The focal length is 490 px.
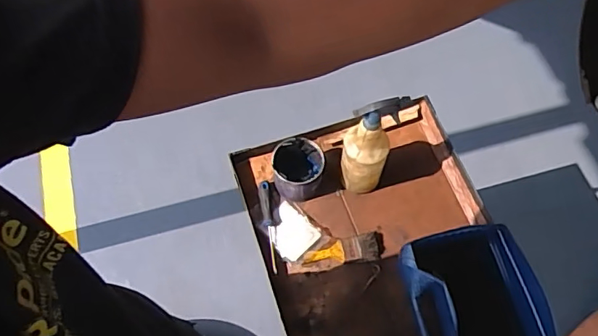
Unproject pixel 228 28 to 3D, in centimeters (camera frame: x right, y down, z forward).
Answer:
(-3.9, -7.6, 27.0)

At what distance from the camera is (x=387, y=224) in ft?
3.293

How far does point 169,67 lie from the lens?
0.277 m

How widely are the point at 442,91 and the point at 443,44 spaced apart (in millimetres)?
207

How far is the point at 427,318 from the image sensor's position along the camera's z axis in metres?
0.872

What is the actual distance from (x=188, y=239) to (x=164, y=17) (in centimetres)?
161.5

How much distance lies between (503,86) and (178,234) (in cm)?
147.5

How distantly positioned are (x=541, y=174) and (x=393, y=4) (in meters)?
1.860

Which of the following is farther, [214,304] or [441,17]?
[214,304]

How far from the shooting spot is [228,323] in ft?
5.585

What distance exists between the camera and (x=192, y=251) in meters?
1.790

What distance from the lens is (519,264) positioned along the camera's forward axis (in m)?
0.911

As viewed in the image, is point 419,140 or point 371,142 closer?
point 371,142

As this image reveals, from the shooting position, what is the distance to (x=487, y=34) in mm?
2085

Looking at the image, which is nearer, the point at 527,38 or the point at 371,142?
the point at 371,142

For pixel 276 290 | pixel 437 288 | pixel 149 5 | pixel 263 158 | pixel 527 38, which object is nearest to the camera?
pixel 149 5

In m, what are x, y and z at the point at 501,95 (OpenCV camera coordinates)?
(0.873, -0.314, 2.128)

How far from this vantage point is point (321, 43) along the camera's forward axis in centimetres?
27.6

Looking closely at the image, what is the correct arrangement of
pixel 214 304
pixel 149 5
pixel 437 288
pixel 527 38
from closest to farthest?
pixel 149 5, pixel 437 288, pixel 214 304, pixel 527 38

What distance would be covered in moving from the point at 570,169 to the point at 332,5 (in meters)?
1.942

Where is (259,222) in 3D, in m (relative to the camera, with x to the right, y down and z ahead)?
(-0.079, 0.109, 0.985)

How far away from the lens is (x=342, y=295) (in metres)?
0.950

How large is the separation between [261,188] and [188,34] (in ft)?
2.494
